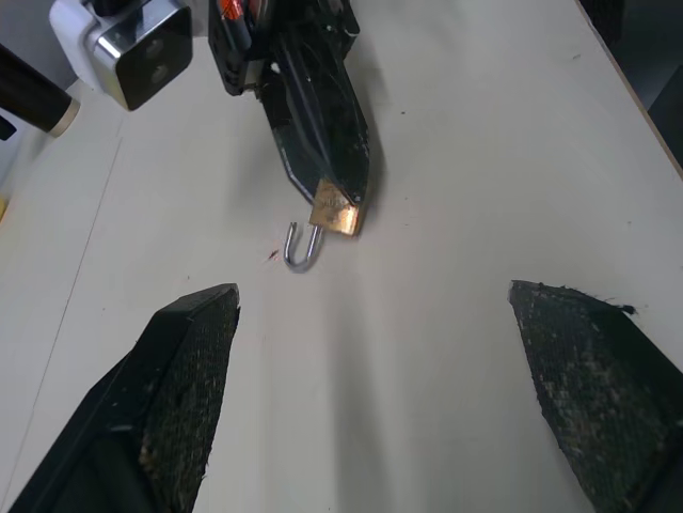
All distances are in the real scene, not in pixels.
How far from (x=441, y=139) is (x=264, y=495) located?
0.534 feet

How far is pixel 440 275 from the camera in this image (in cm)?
15.8

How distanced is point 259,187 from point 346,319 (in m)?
0.111

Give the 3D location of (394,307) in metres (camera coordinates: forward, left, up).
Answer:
(0.164, -0.021, -0.017)

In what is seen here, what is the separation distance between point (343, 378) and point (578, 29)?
6.85 inches

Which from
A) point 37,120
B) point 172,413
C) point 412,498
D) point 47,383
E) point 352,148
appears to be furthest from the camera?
point 37,120

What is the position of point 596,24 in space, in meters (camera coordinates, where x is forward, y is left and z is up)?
(0.171, -0.105, 0.099)

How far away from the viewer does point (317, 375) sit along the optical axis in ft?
0.564

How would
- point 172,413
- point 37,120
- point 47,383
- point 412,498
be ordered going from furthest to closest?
point 37,120, point 47,383, point 412,498, point 172,413

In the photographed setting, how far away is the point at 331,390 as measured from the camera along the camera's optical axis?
16.6 centimetres

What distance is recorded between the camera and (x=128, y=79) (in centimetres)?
15.3

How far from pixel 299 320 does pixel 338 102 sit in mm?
93

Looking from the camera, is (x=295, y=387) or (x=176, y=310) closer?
(x=176, y=310)

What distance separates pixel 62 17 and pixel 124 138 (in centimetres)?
33.7

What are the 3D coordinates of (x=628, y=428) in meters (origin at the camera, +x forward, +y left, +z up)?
(0.062, -0.043, -0.024)

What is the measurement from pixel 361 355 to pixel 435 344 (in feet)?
0.101

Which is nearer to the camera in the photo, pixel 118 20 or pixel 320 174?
pixel 118 20

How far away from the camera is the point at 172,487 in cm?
6.4

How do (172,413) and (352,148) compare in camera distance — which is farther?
(352,148)

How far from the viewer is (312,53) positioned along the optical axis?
6.52 inches

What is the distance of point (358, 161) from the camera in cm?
17.1

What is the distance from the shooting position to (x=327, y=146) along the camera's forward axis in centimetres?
16.3

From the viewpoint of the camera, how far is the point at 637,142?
0.139 meters
